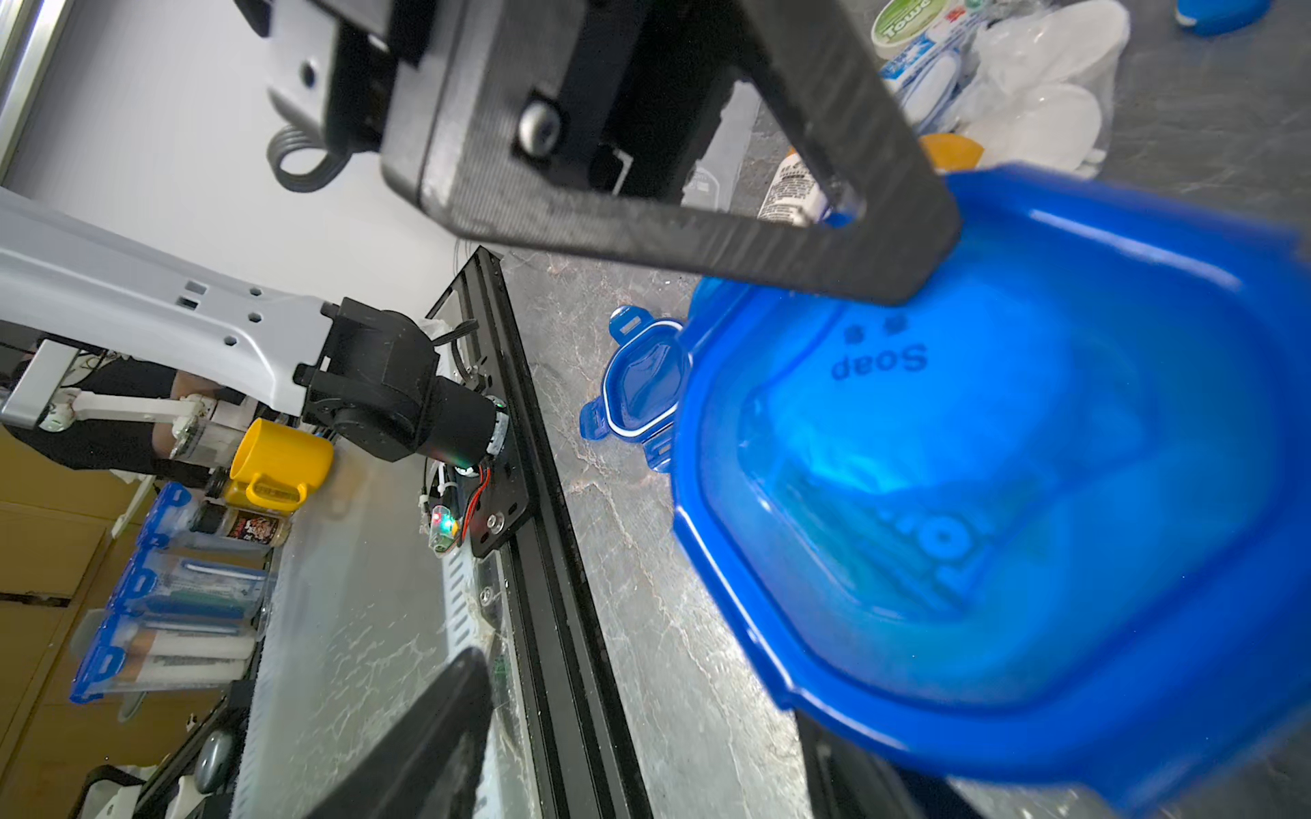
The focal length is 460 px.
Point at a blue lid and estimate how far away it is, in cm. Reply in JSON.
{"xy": [644, 377], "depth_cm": 32.2}
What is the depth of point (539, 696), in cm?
27.7
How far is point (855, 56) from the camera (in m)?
0.063
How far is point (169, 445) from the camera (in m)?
0.708
